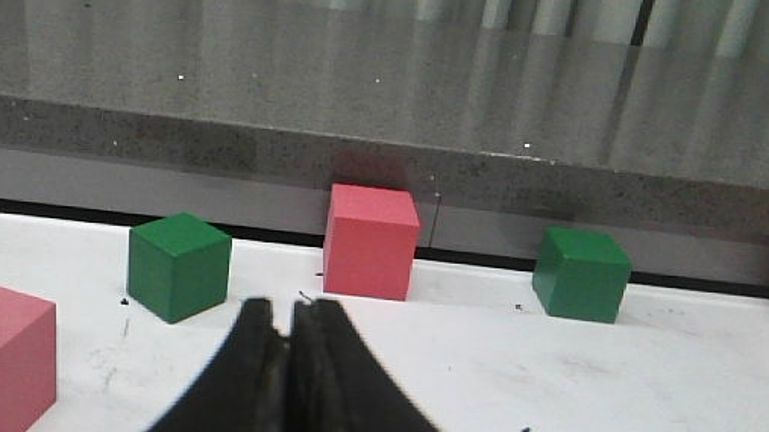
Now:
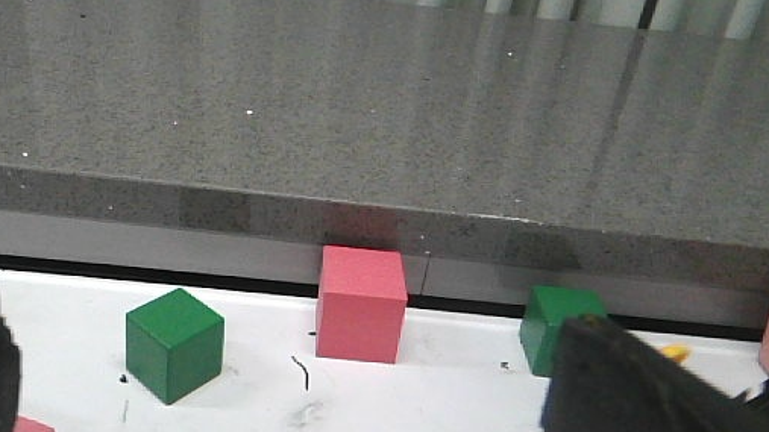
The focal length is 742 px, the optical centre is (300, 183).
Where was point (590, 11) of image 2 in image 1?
[584, 30]
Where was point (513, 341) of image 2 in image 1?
[525, 289]
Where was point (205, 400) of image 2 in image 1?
[210, 322]
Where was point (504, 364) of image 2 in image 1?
[518, 306]
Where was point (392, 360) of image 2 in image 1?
[402, 296]
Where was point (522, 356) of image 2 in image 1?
[536, 301]
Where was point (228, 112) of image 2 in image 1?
[233, 74]
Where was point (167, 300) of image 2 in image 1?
[172, 220]
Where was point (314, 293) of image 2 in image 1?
[320, 240]
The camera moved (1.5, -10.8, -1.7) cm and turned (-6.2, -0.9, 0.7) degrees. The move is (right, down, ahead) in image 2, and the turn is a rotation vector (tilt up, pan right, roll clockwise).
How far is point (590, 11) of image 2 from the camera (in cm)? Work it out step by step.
Same point in image 1: (584, 30)
Lens distortion: small
With the camera's turn undone = (584, 30) rotated by (6.2, 0.9, -0.7) degrees = (604, -61)
Shift in y = -61 - 11 = -72 px
Pixels from centre = -61 - 183 = -244 px
Depth = (focal length * move down - pixels from centre * move ahead) / shift = (742 * (-10.8) - (-244) * (-1.7)) / (-72) = (-8013.6 - 414.8) / (-72) = -8428.4 / (-72) = 117.1 cm
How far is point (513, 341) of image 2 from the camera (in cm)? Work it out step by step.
Same point in image 1: (525, 289)
Lens distortion: small
With the camera's turn undone = (525, 289) rotated by (6.2, 0.9, -0.7) degrees = (536, 206)
Shift in y = 206 - 341 = -135 px
Pixels from centre = 206 - 183 = 23 px
Depth = (focal length * move down - pixels from centre * move ahead) / shift = (742 * (-10.8) - 23 * (-1.7)) / (-135) = (-8013.6 - (-39.1)) / (-135) = -7974.5 / (-135) = 59.1 cm
